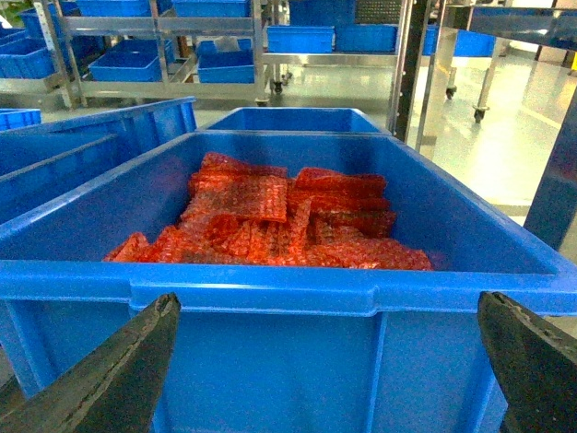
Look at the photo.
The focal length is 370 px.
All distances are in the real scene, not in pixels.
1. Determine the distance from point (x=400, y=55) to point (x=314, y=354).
0.819 meters
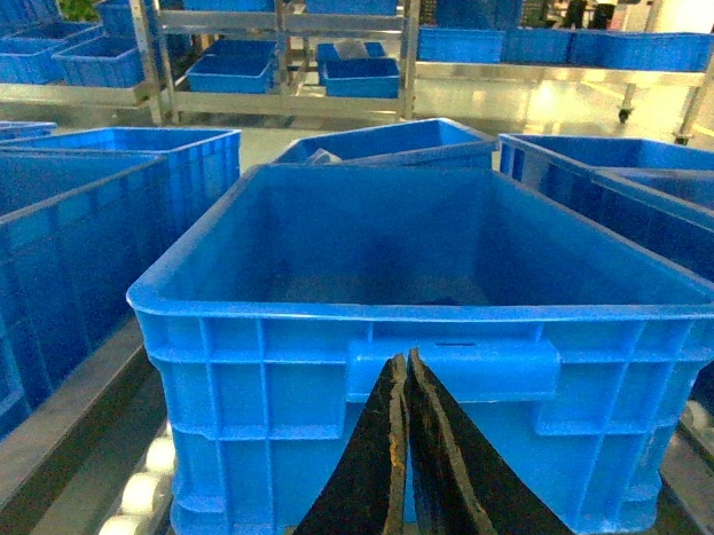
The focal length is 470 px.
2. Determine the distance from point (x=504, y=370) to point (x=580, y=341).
0.048 meters
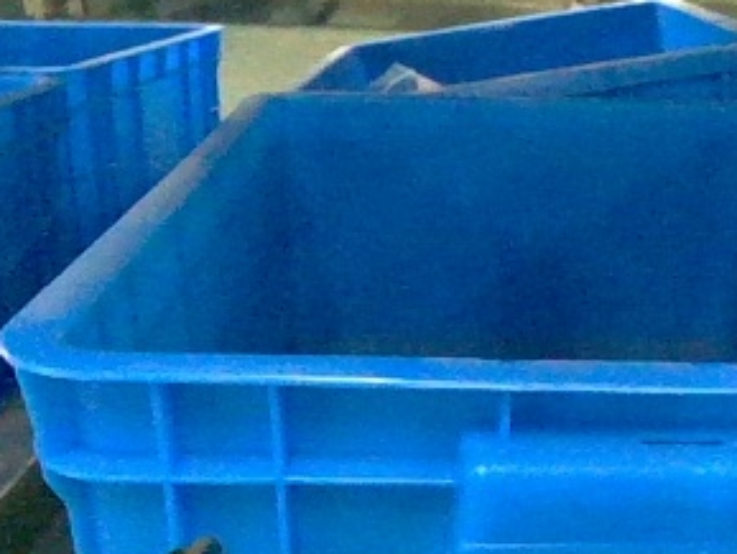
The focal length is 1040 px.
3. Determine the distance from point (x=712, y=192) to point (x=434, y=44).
0.528 meters
